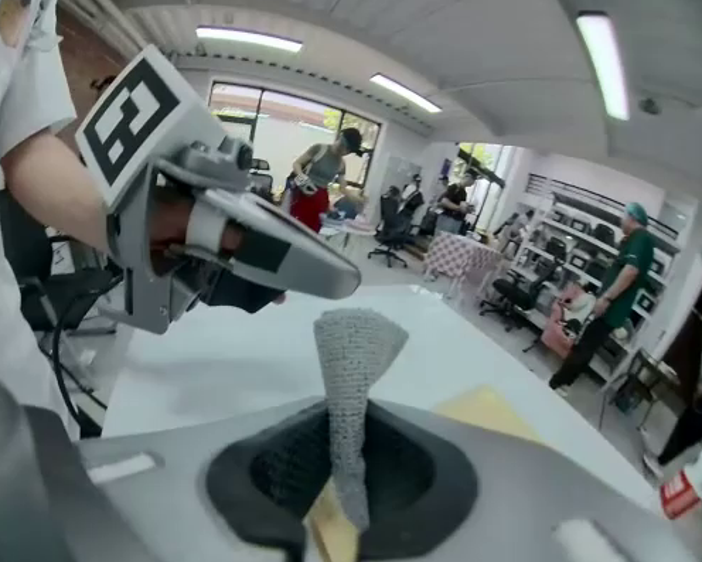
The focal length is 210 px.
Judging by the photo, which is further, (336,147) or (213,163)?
(336,147)

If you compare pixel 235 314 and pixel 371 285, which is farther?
pixel 371 285

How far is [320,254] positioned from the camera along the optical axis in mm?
121

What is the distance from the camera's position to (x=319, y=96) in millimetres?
3249

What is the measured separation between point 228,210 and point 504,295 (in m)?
2.98

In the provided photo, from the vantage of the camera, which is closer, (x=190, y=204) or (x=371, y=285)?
(x=190, y=204)

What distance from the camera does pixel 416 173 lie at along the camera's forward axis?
4645mm

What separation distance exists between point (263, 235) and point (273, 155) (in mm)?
4536

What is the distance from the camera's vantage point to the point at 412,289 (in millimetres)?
548

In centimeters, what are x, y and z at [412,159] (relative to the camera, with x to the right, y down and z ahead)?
(142.4, -282.7, 451.4)

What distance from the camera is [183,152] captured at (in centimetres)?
9.2

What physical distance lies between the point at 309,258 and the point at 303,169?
6.179 ft

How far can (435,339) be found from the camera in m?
0.37

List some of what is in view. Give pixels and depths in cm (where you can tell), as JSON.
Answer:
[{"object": "book", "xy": [505, 415]}, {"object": "cloth", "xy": [354, 351], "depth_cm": 9.1}]

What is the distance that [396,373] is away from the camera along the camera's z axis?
0.921 feet

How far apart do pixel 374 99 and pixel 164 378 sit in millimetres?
5041

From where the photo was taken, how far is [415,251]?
13.950 ft

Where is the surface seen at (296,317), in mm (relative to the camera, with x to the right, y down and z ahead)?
(-90, 60, 342)
